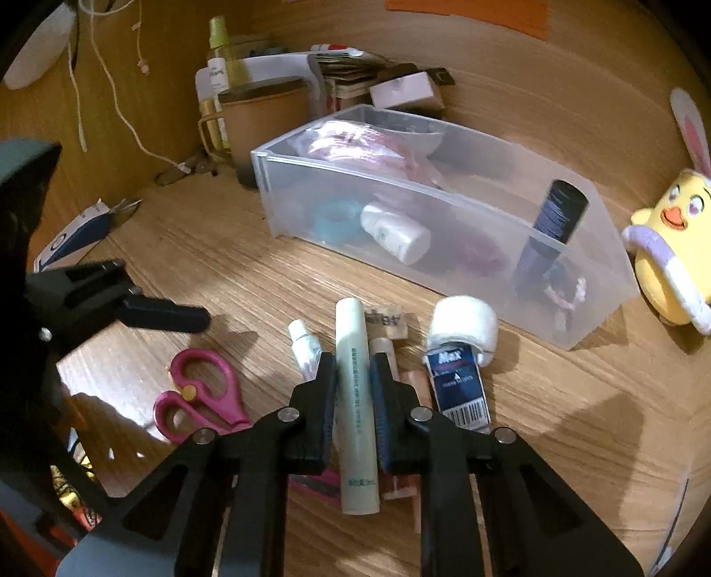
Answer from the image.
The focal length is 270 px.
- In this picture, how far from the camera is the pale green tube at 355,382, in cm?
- 11.4 centimeters
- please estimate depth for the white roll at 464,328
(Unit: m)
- 0.123 meters
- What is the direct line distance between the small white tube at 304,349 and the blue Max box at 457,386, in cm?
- 8.0 centimeters
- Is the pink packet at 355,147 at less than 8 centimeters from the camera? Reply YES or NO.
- NO
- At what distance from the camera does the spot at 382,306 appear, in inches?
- 6.4 inches
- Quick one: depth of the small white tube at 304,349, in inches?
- 5.4 inches
